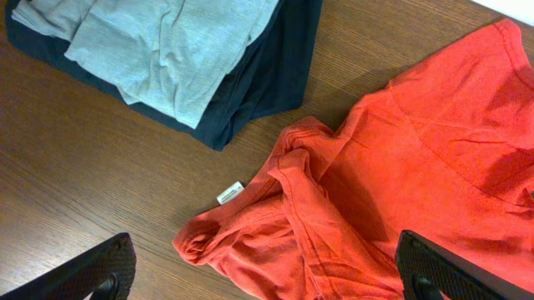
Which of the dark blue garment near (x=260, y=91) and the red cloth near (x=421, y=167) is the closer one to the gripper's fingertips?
the dark blue garment
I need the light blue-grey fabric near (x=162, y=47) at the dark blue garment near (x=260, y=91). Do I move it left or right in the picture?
right
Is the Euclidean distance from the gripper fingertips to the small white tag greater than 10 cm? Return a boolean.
true
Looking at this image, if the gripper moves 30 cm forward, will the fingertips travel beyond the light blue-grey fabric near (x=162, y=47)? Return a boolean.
true
